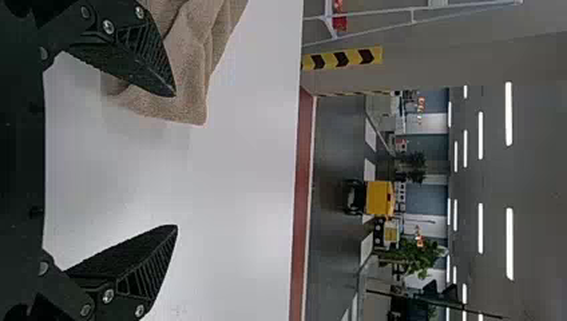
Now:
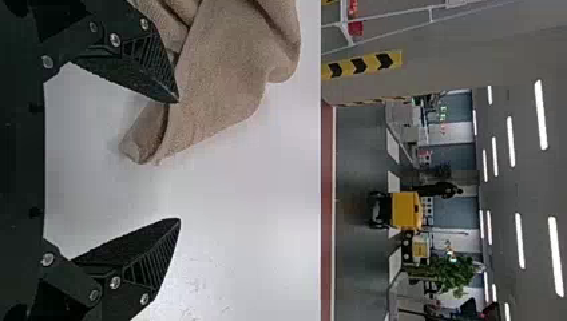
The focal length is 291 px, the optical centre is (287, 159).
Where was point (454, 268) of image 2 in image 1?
[420, 252]
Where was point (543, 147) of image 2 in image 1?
[508, 143]
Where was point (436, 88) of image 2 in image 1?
[416, 85]
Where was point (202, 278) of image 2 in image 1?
[187, 299]
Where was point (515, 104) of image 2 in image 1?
[487, 101]
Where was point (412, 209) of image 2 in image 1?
[385, 198]
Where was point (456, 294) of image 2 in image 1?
[420, 276]
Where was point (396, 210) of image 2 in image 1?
[370, 198]
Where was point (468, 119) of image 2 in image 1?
[444, 111]
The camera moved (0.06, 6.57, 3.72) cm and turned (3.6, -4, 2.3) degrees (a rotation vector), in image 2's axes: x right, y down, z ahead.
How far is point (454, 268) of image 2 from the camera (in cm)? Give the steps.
Same point in image 1: (420, 252)
Lens distortion: small
Corrected for the turn = (420, 252) rotated by (-3.6, 4, -2.3) degrees = (453, 270)
Parallax in y = 270 - 268 = 2 px, too small to triangulate
Depth ~ 774.5 cm
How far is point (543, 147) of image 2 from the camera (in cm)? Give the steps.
Same point in image 1: (508, 143)
Lens distortion: small
Corrected for the turn = (508, 143) rotated by (-3.6, 4, -2.3) degrees = (541, 151)
Parallax in y = 151 - 147 = 4 px, too small to triangulate
Depth ~ 497.2 cm
